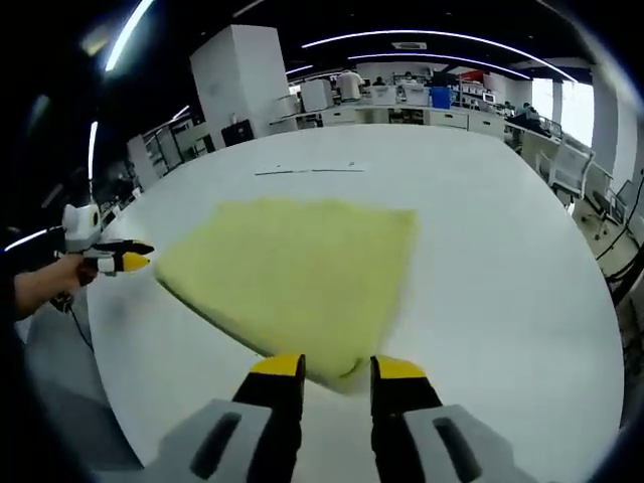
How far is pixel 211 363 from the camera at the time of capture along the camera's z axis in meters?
0.15

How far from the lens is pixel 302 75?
173.77 inches

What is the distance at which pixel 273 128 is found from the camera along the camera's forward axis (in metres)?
2.50

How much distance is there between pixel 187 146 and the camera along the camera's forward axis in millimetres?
4534

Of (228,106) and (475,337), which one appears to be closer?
(475,337)

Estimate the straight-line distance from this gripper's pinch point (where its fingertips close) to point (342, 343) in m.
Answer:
0.03

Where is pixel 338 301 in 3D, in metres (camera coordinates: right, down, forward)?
(0.004, 0.038, 0.181)

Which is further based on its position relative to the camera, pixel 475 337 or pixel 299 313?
pixel 299 313

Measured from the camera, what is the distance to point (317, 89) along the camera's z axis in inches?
70.96

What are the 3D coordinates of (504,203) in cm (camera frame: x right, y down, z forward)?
(27.5, -8.6, 25.1)

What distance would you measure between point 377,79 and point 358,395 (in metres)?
7.03

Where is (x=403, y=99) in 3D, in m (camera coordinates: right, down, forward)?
(0.726, -1.656, 1.675)

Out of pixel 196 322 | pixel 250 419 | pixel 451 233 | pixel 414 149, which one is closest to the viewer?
pixel 250 419

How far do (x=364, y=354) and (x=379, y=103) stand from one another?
7.683ft

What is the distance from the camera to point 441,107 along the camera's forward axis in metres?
1.56

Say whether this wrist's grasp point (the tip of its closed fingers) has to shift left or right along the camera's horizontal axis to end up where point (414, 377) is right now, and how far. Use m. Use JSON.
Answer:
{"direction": "right", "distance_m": 0.024}

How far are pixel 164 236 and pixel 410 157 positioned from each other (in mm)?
586

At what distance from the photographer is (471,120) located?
139.8 centimetres

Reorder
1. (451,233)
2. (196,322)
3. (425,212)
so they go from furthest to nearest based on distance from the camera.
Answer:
(425,212), (451,233), (196,322)

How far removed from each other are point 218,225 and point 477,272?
14.81 inches

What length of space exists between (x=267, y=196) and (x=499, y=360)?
41.3cm

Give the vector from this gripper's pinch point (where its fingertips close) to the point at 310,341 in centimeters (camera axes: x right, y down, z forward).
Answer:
(-2.9, 1.1, 2.9)

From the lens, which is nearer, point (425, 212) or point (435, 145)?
point (425, 212)

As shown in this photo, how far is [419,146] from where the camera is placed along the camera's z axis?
48.6cm

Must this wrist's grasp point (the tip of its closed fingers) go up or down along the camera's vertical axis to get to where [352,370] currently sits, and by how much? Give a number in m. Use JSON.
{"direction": "down", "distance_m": 0.025}

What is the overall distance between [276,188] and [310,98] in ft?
7.34

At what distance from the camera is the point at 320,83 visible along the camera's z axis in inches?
68.81
